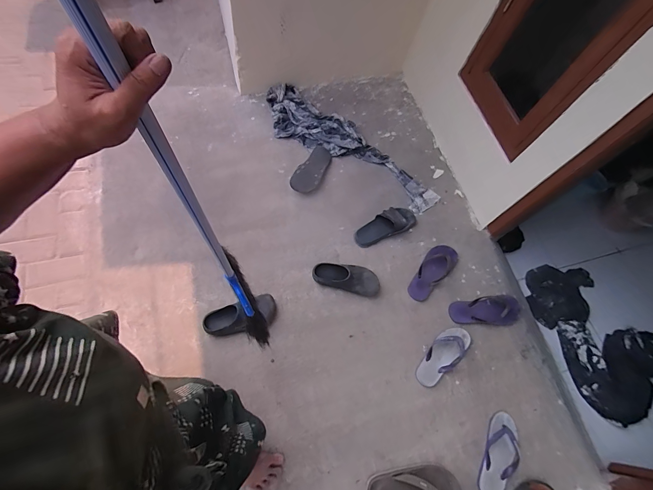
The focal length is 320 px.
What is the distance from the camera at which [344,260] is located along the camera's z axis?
1237 millimetres

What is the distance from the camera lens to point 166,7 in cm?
174.0

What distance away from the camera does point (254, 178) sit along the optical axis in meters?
1.346

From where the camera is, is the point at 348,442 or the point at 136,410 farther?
the point at 348,442

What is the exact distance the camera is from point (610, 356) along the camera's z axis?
126.8 cm

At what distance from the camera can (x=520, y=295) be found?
4.030 feet

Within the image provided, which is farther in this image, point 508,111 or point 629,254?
point 629,254

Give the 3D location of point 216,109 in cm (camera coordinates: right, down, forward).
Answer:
(-50.0, -61.4, 145.3)

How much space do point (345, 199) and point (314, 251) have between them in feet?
0.866

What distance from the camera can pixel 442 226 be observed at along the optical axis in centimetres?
132.1

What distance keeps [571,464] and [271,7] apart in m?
1.919

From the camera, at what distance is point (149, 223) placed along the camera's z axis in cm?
123.5

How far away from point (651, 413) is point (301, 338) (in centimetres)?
134.6

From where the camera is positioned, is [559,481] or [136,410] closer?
[136,410]

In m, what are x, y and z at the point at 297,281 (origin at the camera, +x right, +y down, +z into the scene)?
(-0.108, 0.135, 1.190)

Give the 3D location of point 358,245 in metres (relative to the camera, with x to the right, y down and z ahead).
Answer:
(0.124, 0.001, 1.255)

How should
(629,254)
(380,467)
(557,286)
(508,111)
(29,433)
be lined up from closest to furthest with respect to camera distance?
(29,433) < (380,467) < (508,111) < (557,286) < (629,254)

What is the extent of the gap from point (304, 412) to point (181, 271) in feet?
2.122

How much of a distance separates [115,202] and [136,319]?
0.474m

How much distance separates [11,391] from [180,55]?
185.2 cm

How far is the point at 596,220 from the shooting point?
1567 mm

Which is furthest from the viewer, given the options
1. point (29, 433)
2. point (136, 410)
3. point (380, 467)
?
point (380, 467)

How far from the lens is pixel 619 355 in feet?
4.176
